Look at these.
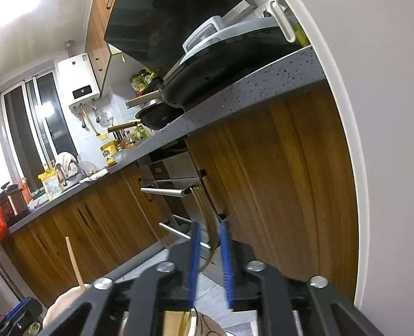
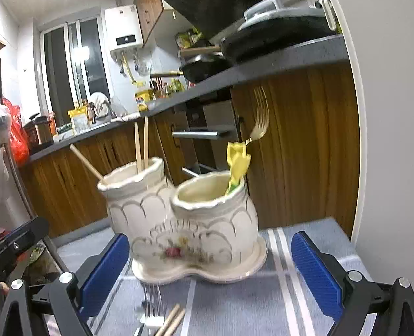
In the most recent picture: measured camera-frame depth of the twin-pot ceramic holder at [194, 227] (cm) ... 19
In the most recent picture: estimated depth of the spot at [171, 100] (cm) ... 97
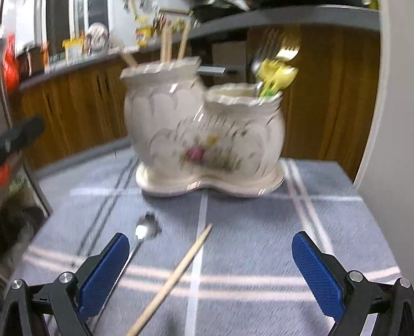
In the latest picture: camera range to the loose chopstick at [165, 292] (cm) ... 14
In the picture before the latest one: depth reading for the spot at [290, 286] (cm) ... 19
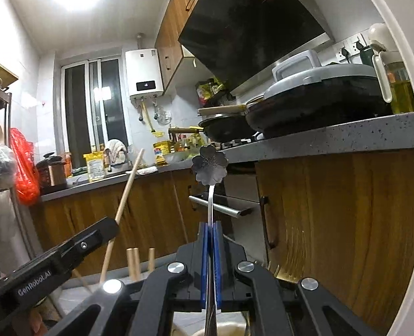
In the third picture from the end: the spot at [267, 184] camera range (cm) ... 58
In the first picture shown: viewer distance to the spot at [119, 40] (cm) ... 108
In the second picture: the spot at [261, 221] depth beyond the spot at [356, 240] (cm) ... 44
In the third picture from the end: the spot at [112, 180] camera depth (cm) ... 24
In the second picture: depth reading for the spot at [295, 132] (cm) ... 42
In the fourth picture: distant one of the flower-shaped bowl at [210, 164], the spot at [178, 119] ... spot at [178, 119]
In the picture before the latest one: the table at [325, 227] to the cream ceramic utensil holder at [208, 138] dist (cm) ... 16
